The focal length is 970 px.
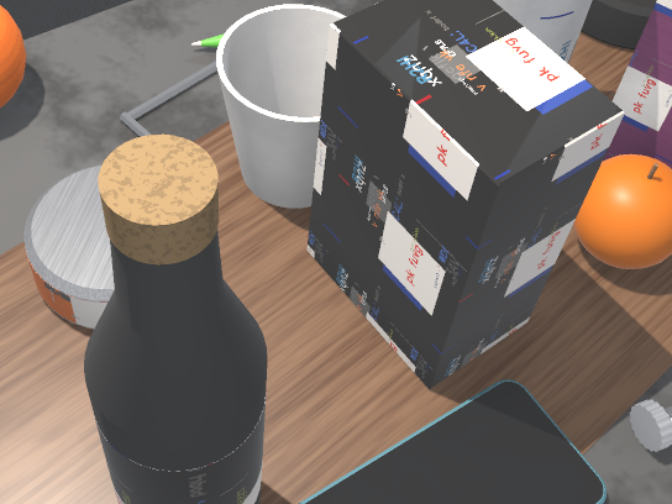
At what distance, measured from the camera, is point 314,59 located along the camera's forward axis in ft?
1.749

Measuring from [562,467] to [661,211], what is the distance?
5.52 inches

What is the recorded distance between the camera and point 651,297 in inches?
20.62

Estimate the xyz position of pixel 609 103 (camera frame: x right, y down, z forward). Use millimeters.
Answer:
(107, -58, 380)

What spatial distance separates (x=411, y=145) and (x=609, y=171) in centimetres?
16.3

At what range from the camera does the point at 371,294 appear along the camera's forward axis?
48.2cm

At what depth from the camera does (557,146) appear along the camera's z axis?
1.195 feet

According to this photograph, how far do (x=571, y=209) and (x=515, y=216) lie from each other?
0.160 feet

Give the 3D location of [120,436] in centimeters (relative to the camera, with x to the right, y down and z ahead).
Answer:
(-6.9, 5.9, 31.3)

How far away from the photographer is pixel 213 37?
0.601m

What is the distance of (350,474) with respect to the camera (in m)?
0.442

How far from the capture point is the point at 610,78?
62.2cm

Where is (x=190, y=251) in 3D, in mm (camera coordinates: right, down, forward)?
(-38, 0, 253)

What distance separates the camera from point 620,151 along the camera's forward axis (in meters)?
0.543

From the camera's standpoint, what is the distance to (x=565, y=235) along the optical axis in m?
0.442

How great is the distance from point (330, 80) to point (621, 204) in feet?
0.571
